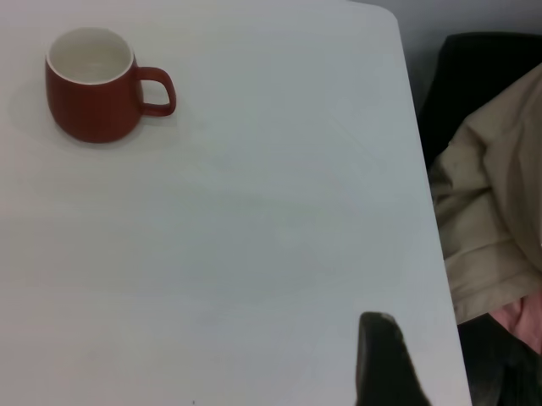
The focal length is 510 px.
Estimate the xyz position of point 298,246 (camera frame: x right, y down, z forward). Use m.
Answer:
(0.032, 0.040, 0.518)

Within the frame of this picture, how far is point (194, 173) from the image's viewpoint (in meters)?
0.538

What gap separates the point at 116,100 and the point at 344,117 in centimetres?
26.9

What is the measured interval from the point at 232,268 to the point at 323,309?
9.5 centimetres

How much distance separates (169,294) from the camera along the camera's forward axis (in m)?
0.468

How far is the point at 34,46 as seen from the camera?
0.582 m

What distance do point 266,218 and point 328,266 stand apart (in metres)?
0.079

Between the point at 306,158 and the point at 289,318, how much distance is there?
188 millimetres

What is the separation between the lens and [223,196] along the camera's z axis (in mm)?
531

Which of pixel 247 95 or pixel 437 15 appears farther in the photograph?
pixel 437 15

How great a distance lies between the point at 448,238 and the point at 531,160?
0.139 meters

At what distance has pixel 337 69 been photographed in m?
0.657

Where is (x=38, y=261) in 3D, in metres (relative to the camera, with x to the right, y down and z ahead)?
(-0.202, 0.049, 0.462)

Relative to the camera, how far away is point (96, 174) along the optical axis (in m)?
0.517

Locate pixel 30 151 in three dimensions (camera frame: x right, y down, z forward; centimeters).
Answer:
(-23.3, -5.5, 51.5)

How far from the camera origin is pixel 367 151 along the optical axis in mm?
597

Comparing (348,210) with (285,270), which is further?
(348,210)

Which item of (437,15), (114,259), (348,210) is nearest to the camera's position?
(114,259)

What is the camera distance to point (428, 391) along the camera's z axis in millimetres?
468

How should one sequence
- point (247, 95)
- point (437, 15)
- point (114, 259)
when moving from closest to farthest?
point (114, 259) < point (247, 95) < point (437, 15)

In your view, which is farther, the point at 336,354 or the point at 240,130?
the point at 240,130

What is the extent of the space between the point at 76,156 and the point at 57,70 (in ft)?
0.281

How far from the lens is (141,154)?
1.767 feet
